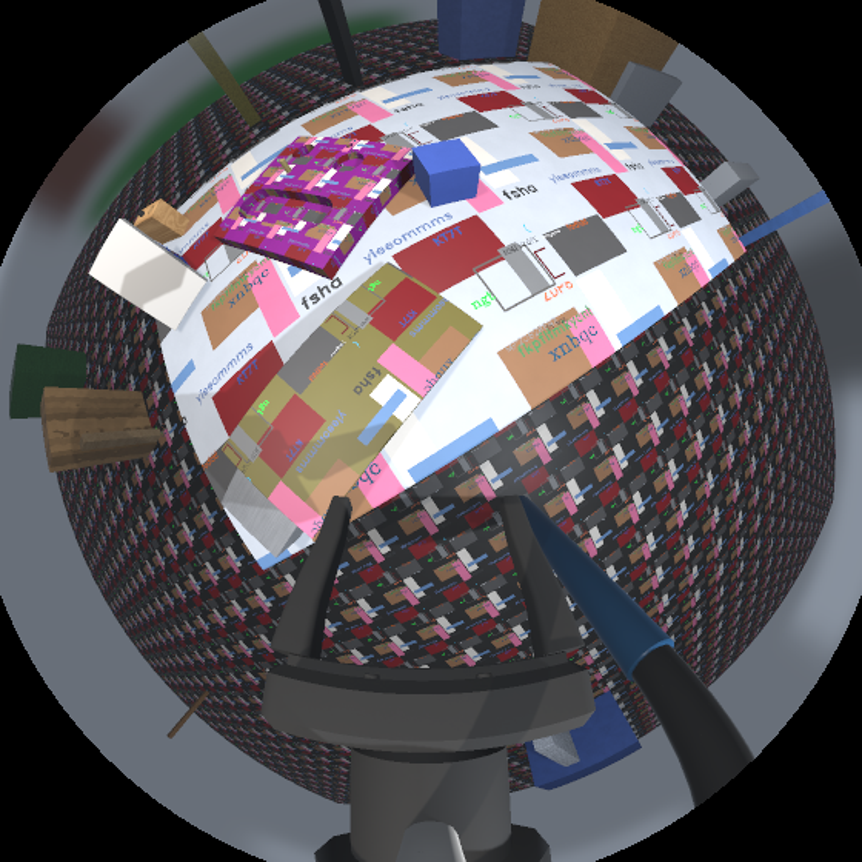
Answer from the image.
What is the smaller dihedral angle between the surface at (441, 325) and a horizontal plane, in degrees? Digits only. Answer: 13
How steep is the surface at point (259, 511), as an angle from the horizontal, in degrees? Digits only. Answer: 0
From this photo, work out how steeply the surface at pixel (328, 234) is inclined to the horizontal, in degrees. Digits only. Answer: 0
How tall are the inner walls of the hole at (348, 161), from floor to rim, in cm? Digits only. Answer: 1
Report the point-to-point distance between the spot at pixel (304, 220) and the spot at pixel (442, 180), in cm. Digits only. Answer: 15
